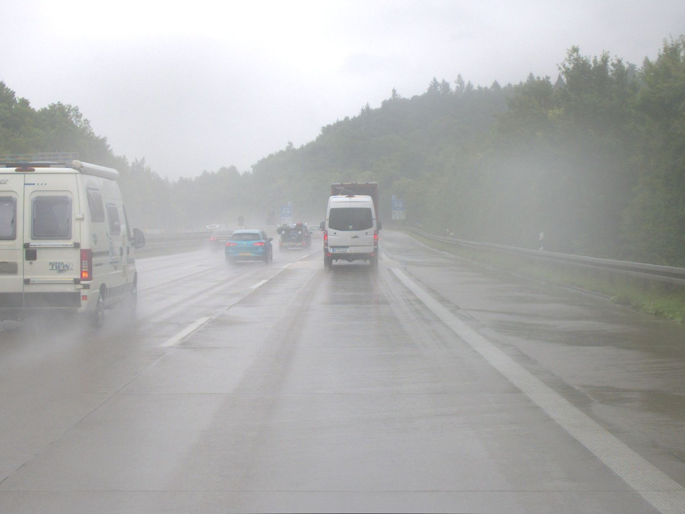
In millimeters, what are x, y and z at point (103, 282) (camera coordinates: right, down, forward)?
(-3379, 362, 20741)

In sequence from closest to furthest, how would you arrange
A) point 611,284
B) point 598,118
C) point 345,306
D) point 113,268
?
point 113,268 < point 611,284 < point 345,306 < point 598,118

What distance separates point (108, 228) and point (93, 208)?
1177mm

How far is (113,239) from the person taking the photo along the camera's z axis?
21829 mm

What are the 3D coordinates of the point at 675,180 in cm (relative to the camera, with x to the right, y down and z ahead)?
(976, -222, 4296)

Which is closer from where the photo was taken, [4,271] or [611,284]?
[4,271]

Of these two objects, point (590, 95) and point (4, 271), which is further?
point (590, 95)

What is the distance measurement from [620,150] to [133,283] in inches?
1826

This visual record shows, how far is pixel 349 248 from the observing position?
2045 inches

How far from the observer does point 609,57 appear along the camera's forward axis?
6952cm

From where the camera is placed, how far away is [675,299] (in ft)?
89.3

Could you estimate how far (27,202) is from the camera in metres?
20.1

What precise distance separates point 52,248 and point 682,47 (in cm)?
2941

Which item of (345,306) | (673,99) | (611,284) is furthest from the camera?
(345,306)

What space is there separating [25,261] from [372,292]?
32.5 m

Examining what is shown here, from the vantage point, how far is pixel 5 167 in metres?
20.4

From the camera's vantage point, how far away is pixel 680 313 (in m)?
24.3

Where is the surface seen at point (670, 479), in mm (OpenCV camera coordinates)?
(2067, 1394, 9255)

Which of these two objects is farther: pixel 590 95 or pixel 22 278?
pixel 590 95

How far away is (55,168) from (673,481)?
42.4ft

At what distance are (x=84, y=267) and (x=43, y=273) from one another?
0.56 meters

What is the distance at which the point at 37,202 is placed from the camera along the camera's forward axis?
2010cm

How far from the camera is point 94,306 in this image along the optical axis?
2003 centimetres
